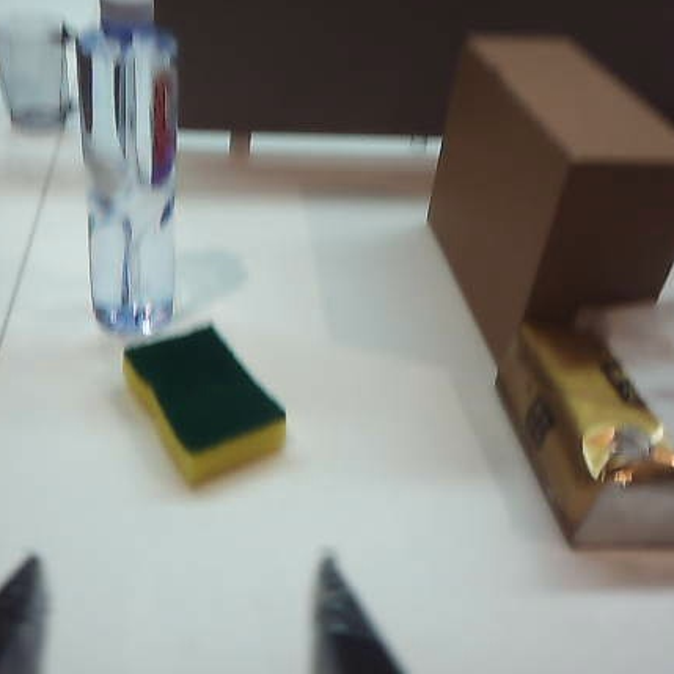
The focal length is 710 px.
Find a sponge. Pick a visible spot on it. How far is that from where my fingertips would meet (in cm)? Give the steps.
Where the fingertips would meet: pixel (179, 584), depth ≈ 9.5 cm
Sponge: pixel (220, 421), depth ≈ 43.6 cm
Forward = object depth - fingertip depth = 43.6 - 9.5 = 34.1 cm
Right of the fingertips ≈ -0.8 cm
Down from the fingertips ≈ 3.7 cm
Straight-line distance = √(forward² + right² + down²) = √(34.1² + (-0.8)² + 3.7²) = 34.3 cm
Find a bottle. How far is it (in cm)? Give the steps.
Position in the image: (126, 57)
Edge pixels: (85, 158), (175, 158)
Apparent size = 175 - 85 = 90 px
Real size ≈ 5.8 cm
Distance = focal length × real size / apparent size = 710 × 5.8 / 90 = 45.8 cm
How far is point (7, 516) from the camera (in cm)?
40.6
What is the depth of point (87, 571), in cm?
38.1
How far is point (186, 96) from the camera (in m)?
0.764
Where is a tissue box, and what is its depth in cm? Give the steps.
Position in the image: (618, 484)
Edge pixels: (556, 515), (647, 411)
Apparent size = √((647 - 556)² + (515 - 411)²) = 138 px
Real size ≈ 8.0 cm
Distance = focal length × real size / apparent size = 710 × 8.0 / 138 = 41.2 cm
